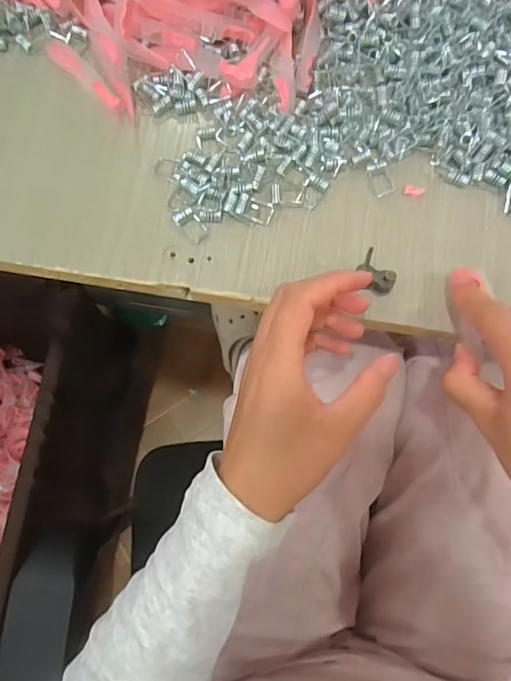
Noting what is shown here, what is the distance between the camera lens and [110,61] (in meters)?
0.310

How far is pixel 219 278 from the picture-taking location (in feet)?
0.936

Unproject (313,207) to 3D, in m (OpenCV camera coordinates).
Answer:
(0.037, -0.084, 0.300)

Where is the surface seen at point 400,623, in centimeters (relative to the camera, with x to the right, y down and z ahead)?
(11.6, 22.7, 38.1)

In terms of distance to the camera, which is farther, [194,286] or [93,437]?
[93,437]

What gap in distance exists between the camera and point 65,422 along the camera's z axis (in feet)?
2.123

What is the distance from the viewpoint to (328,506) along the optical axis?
1.106 ft

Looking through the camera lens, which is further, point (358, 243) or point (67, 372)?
point (67, 372)

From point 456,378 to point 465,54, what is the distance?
0.711ft

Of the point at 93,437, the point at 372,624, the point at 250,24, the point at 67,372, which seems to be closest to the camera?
the point at 250,24

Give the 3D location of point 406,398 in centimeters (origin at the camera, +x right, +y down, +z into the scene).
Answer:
(11.4, 4.3, 35.6)

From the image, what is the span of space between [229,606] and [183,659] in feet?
0.106

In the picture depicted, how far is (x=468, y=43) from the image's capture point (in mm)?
311

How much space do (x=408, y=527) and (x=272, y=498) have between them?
19.5 cm

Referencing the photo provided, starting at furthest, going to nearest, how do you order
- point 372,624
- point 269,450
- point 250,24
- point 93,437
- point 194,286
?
1. point 93,437
2. point 372,624
3. point 250,24
4. point 194,286
5. point 269,450

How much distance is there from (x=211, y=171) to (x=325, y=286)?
0.123 metres

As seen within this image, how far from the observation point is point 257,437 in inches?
8.81

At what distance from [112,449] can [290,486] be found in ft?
2.221

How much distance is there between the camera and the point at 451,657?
345 millimetres

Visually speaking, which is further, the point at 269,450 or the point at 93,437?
the point at 93,437

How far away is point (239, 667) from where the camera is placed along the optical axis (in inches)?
14.09

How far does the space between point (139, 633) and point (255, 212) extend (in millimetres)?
241

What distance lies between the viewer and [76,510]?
0.733 metres
